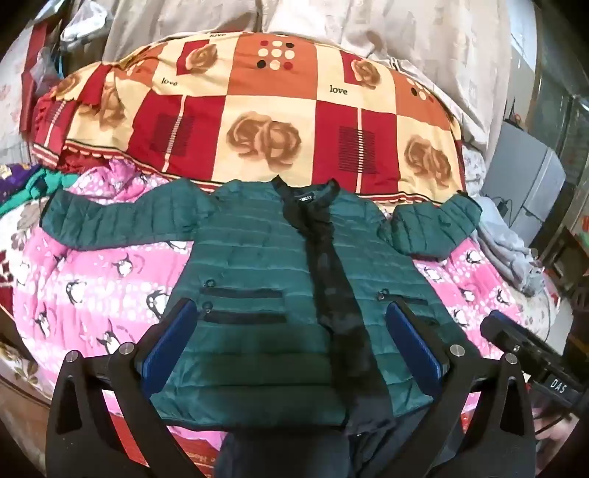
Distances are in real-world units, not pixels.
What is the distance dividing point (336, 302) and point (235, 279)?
0.148 meters

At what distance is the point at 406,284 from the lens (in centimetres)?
37.4

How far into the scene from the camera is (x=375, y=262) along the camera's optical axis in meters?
0.412

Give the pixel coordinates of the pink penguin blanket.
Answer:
[92,279]

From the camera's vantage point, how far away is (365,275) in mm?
366

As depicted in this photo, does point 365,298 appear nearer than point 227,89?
Yes

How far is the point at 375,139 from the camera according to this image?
1.974 ft

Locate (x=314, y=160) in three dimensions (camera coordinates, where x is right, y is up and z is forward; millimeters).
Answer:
(61, 221, 593)

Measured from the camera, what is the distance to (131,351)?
0.063 metres

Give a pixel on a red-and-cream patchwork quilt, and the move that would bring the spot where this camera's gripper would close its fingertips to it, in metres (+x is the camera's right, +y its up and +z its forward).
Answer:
(258, 110), offset (-0.094, 0.402, 0.428)

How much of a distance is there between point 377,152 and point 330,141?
0.489 feet

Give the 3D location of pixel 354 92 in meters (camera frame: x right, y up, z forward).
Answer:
(0.192, 0.456, 0.566)

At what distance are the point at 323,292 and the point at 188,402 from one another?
233 mm

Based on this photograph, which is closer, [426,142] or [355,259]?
[355,259]

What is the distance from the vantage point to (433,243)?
473mm

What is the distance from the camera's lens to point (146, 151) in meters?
0.489

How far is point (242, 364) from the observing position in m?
0.205

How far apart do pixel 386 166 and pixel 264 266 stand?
0.500 m

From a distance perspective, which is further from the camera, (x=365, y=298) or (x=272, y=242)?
(x=272, y=242)
